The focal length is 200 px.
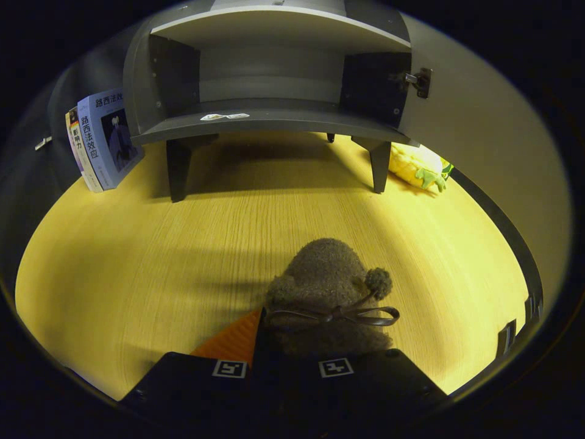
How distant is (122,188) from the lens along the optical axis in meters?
0.280

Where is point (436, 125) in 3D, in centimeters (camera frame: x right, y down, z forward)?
(17.4, -13.1, 16.5)

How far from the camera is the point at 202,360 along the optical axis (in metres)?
0.061

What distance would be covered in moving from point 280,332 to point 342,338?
0.038 meters

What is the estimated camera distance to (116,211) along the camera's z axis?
235mm

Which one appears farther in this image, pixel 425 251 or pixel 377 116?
pixel 377 116

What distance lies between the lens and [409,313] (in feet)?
0.538

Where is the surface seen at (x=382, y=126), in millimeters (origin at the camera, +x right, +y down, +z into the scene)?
(129, -153, 236)

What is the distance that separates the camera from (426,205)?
0.316 meters

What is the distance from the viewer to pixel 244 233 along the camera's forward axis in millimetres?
226

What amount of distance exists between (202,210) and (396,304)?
270 millimetres

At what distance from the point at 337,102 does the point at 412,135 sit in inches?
11.23

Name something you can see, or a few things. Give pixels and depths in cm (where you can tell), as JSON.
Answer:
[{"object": "pale wood-grain tabletop", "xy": [133, 269], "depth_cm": 16.7}, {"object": "small bootie-style shoe", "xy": [327, 286], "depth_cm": 12.8}, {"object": "little pom-pom", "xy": [378, 282]}, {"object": "hinge", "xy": [420, 81]}, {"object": "shoe cabinet", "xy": [273, 78], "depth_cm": 34.4}, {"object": "thin dark lace", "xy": [343, 314]}]

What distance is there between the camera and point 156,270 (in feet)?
0.567

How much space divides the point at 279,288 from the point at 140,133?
23.4cm

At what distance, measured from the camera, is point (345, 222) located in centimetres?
25.6

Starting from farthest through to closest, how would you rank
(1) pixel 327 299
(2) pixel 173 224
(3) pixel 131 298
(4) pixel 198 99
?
1. (4) pixel 198 99
2. (2) pixel 173 224
3. (3) pixel 131 298
4. (1) pixel 327 299

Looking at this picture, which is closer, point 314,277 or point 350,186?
point 314,277
